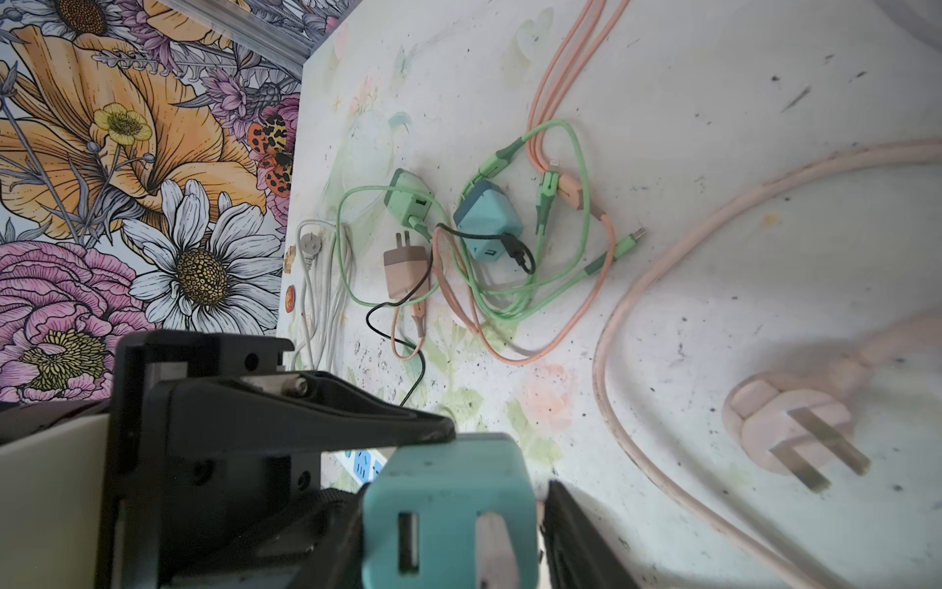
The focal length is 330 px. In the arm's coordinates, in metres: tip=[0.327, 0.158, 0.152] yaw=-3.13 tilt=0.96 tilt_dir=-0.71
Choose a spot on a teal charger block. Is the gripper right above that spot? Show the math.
Teal charger block: pixel (439, 483)
Going straight down, the gripper lands at: (622, 429)
Offset right in the image ~ 0.012 m (as if seen from straight overhead; perspective puts the point's pixel left of the landing spot)
Offset up in the image ~ 0.012 m (as if seen from straight overhead; perspective puts the point's pixel below the landing spot)
Image right, in the arm's axes = (cos(yaw), sin(yaw)) = (cos(-3.13), sin(-3.13)) = (-1.000, -0.012)
Image up, in the arm's axes = (-sin(yaw), cos(yaw)) = (0.012, -1.000)
Move = offset right * image right + offset up * image up = 0.012 * (-1.000, -0.012) + 0.012 * (0.012, -1.000) = (-0.012, -0.012) m
Target = tip + move = (0.327, 0.158) + (-0.012, -0.012) = (0.315, 0.146) m
Length of the move = sqrt((-0.012)**2 + (-0.012)**2) = 0.017 m
Lined up (within 0.02 m)? 0.017 < 0.02, so yes
